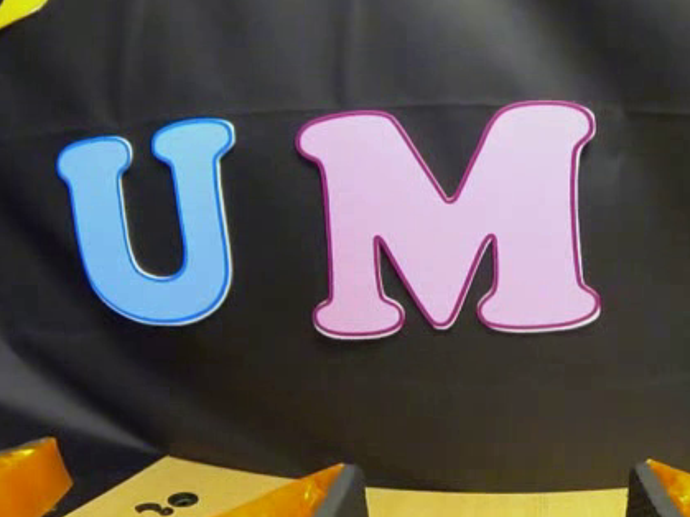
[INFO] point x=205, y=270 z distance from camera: 70.7 cm
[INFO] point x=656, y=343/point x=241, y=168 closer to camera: Point x=656, y=343
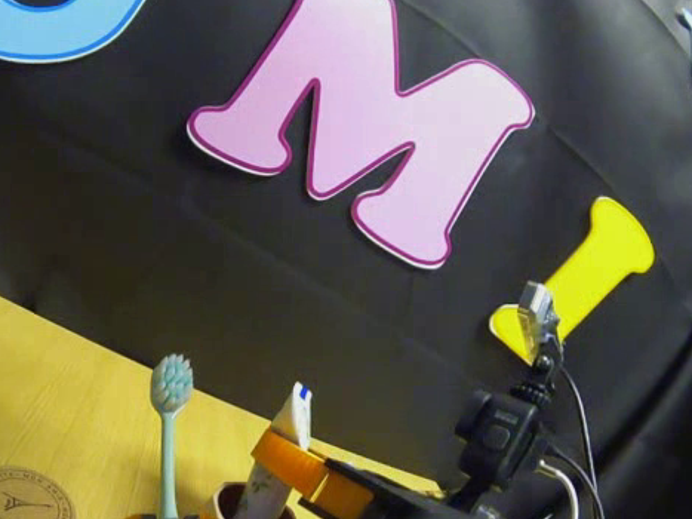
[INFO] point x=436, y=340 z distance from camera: 64.7 cm
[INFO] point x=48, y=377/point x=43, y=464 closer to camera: Point x=43, y=464
